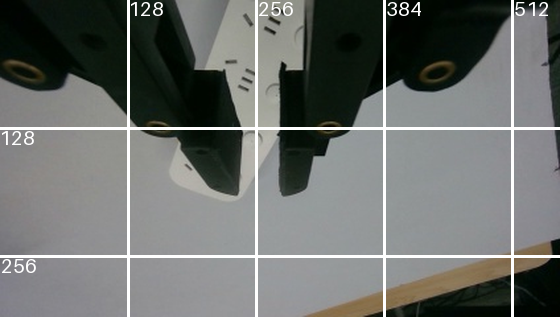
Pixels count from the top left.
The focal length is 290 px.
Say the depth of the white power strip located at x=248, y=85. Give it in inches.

roughly 7.9 inches

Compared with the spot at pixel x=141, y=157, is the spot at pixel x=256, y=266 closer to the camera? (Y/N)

N

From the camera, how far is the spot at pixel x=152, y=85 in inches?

roughly 2.4 inches

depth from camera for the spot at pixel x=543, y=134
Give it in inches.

roughly 10.4 inches

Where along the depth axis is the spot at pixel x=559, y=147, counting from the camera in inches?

roughly 10.8 inches

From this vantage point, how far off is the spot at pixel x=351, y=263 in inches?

roughly 15.3 inches

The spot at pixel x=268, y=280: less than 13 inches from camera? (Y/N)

N

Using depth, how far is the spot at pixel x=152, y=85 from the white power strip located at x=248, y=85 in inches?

roughly 5.7 inches

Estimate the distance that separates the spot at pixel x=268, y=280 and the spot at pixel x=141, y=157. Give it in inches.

roughly 9.9 inches

